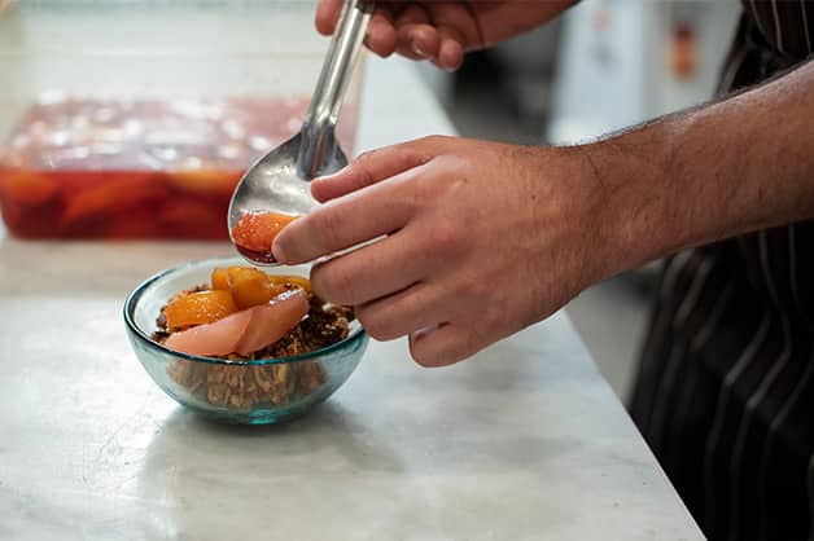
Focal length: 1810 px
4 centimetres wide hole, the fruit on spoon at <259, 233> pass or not yes
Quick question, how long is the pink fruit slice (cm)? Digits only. 7.2
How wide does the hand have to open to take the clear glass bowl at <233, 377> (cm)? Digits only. 11.1
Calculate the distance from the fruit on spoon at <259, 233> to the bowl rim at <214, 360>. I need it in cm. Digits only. 6.8
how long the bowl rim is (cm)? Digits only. 12.6
